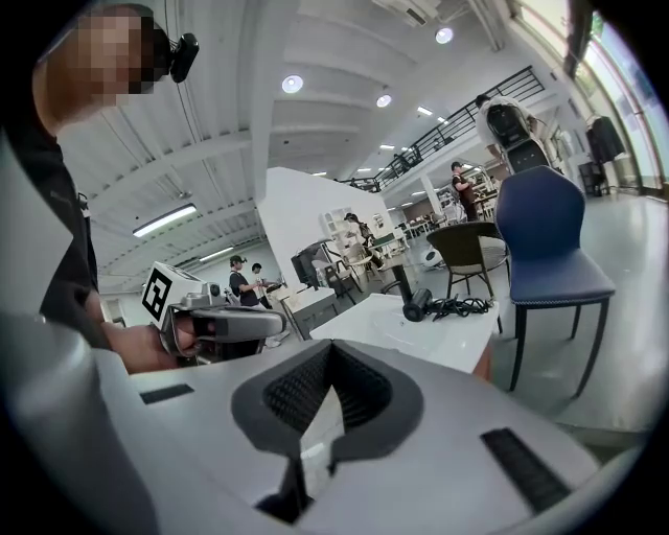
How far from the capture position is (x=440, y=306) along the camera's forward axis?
38.7 cm

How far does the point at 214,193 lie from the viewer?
2.34 metres

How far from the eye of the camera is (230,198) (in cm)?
273.4

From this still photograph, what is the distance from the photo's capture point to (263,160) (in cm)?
190.4

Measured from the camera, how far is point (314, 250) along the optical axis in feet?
8.99

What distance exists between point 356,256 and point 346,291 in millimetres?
1193

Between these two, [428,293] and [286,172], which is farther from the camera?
[286,172]

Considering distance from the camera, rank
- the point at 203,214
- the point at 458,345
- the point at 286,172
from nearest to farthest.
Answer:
the point at 458,345
the point at 203,214
the point at 286,172

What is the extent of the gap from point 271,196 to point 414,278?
3.25 meters

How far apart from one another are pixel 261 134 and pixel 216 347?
2167 mm

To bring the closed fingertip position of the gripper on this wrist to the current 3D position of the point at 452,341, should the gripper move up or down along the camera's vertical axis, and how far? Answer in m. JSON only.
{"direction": "down", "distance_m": 0.138}

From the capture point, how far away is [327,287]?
1394mm

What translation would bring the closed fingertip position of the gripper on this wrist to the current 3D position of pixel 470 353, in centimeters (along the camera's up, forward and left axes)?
(-13.9, 13.8, -29.5)

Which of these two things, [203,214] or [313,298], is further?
[203,214]

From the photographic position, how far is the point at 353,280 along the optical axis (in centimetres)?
259.3

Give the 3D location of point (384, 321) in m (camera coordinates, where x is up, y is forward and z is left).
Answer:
(-0.241, 0.617, -0.203)

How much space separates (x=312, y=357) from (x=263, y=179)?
2.97 m

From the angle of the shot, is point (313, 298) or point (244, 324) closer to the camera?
point (244, 324)

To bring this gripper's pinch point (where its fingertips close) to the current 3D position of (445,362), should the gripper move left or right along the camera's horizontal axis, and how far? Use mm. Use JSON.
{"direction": "right", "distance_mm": 242}

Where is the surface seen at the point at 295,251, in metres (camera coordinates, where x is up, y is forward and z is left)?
(0.260, 3.286, 0.853)

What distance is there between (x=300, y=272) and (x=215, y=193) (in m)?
2.21

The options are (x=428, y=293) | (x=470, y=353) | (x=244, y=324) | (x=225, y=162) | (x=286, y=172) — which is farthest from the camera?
(x=286, y=172)

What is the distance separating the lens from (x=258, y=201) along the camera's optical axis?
3.01 meters

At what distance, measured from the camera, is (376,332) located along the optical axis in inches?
24.45

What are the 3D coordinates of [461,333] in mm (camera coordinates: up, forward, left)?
(-177, 312, -316)

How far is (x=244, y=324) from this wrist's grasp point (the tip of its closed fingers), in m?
0.10

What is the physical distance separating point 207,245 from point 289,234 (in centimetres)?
284.9
